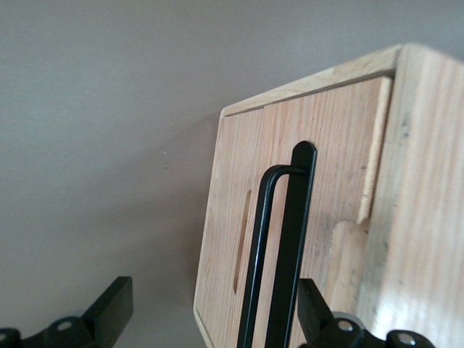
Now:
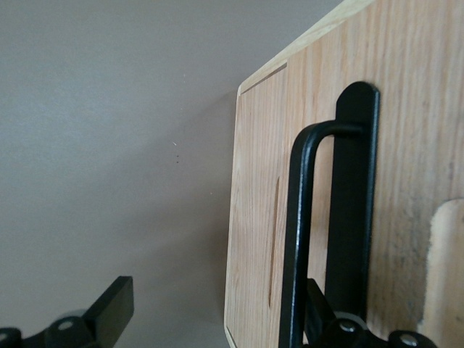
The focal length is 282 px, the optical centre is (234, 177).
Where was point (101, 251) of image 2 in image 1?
[94, 239]
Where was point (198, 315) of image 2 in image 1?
[172, 298]
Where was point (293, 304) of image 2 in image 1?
moved
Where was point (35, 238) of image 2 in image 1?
[37, 225]
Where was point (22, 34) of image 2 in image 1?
[42, 50]
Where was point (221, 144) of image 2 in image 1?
[203, 155]
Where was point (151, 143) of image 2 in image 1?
[145, 150]
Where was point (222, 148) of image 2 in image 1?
[203, 159]
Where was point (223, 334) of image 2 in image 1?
[192, 315]
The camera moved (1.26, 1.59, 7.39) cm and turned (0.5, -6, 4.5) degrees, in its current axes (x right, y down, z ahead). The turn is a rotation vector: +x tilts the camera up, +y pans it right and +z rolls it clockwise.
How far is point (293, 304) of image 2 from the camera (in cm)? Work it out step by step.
Match in image 1: it moved, so can't triangulate
Depth by eye ~ 12.9 cm
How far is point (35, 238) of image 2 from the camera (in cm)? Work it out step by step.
Match in image 1: (37, 225)
Lens distortion: small
Without the rotation = (37, 225) rotated by (-0.5, 6, -4.5) degrees = (82, 238)
Shift in x = 82 - 35 = 47 px
Pixels from centre = 82 - 234 = -152 px
Depth = (focal length * move right - pixels from centre * move ahead) / shift = (282 * 1.26 - (-152) * 7.39) / 47 = (355.32 - (-1123.28)) / 47 = 1478.6 / 47 = 31.5 cm
